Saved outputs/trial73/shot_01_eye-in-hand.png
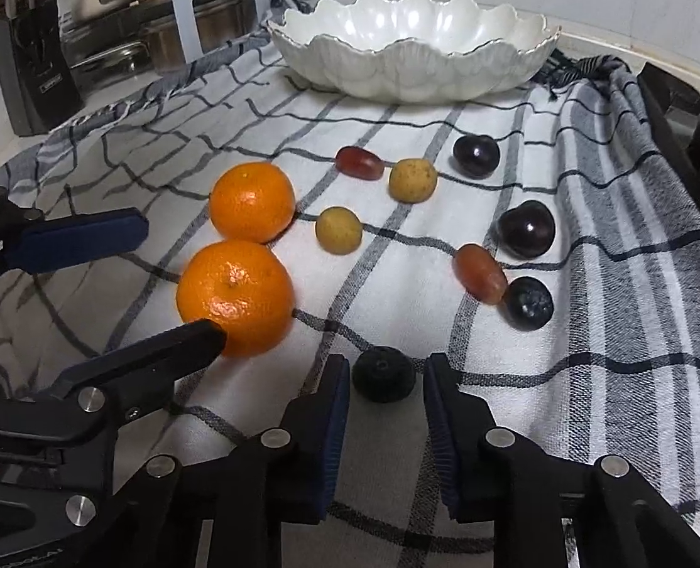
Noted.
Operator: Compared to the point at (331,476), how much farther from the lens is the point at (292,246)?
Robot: 11.6 cm
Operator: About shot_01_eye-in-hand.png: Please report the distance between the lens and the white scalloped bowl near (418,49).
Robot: 21.3 cm
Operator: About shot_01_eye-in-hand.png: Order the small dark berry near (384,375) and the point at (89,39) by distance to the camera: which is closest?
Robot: The small dark berry near (384,375)
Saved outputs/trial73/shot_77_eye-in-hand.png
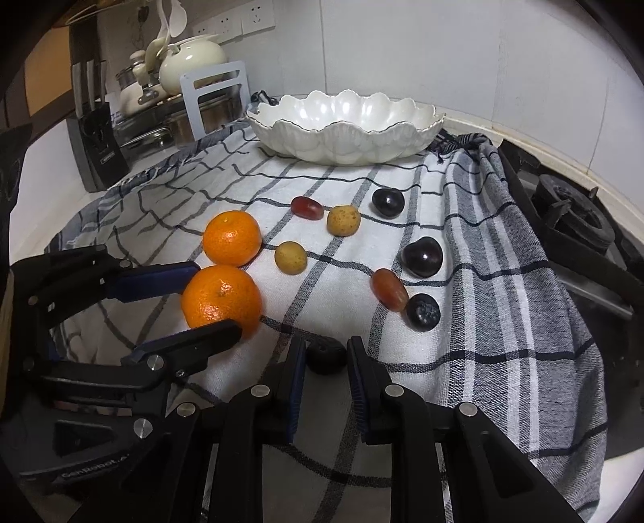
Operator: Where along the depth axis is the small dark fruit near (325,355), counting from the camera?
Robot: 12.0 cm
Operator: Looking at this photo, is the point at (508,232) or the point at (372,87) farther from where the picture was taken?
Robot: The point at (372,87)
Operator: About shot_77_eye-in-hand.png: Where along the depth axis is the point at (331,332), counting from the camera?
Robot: 14.0 cm
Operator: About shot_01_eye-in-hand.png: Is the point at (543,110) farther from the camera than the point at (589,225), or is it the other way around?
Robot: The point at (543,110)
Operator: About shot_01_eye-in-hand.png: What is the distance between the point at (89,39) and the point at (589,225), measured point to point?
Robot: 83.5 cm
